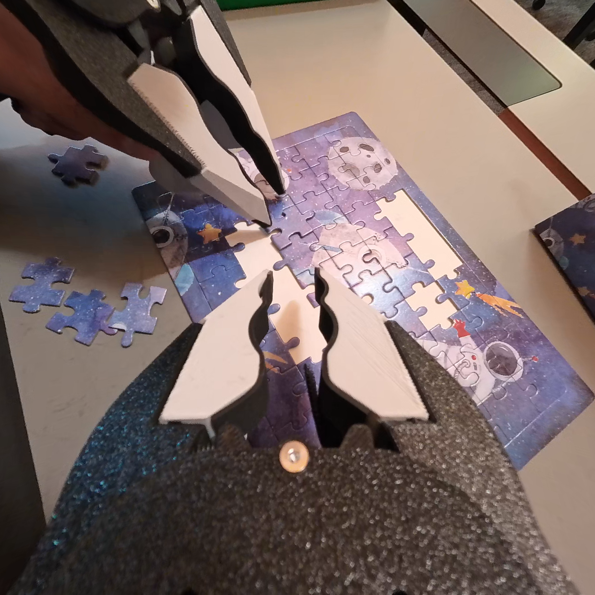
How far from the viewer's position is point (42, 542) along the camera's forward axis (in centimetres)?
4.5

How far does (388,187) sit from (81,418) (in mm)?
273

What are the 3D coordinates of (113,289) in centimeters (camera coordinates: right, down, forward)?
(-12.5, -0.5, 16.9)

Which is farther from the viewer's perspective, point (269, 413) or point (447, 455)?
point (269, 413)

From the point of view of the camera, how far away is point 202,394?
68 millimetres

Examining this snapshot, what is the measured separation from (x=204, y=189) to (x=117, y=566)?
0.145m

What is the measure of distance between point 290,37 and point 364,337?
350 mm

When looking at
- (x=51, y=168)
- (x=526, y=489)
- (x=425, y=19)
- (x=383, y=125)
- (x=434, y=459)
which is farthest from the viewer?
(x=425, y=19)

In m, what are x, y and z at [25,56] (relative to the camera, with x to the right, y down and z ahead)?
(-0.113, -0.100, 0.104)

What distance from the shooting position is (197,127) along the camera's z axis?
0.404ft

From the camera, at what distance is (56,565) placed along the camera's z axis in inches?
1.63

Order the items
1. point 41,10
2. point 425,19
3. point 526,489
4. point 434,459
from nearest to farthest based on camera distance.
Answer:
point 434,459 < point 41,10 < point 526,489 < point 425,19

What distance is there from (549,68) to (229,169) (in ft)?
1.380

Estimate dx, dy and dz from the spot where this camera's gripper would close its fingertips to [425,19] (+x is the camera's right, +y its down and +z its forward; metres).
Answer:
(0.157, -0.325, 0.153)

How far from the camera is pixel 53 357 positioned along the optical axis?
0.501 ft

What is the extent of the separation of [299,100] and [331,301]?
23.7cm

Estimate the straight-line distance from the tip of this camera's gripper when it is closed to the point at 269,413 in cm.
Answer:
8.8

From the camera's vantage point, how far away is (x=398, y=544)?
0.041m

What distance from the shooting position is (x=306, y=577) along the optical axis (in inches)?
1.48

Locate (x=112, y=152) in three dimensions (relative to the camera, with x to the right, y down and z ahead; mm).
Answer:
(-151, -118, 204)

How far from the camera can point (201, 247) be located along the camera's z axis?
0.605ft

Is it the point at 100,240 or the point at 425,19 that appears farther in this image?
the point at 425,19

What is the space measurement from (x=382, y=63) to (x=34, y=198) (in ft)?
1.149

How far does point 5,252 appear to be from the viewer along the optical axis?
170 mm

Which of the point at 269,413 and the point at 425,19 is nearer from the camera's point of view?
the point at 269,413

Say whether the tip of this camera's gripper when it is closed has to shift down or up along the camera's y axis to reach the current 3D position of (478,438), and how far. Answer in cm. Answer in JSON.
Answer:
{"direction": "down", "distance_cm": 4.8}

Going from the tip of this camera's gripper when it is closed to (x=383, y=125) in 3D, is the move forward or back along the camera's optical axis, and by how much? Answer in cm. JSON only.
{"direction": "forward", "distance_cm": 8.9}
